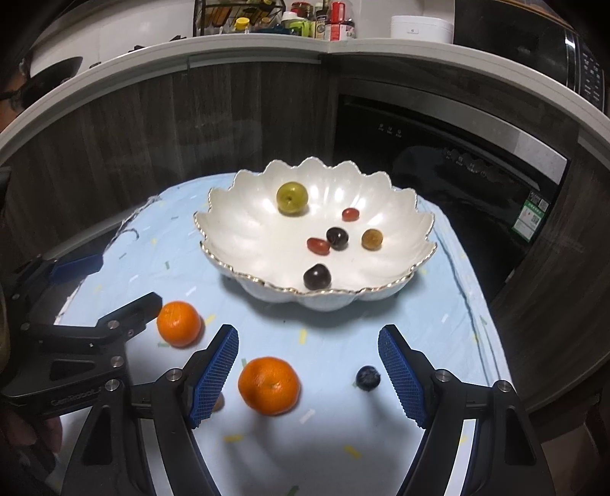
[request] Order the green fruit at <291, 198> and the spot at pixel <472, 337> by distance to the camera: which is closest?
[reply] the spot at pixel <472, 337>
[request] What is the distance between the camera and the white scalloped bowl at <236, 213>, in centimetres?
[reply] approximately 31.7 cm
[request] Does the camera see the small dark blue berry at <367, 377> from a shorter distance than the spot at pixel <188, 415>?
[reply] no
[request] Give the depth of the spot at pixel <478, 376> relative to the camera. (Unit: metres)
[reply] approximately 0.172 m
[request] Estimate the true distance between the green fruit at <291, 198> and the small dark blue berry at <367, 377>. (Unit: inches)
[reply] approximately 10.0 in
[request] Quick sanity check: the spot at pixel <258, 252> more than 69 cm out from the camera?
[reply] no
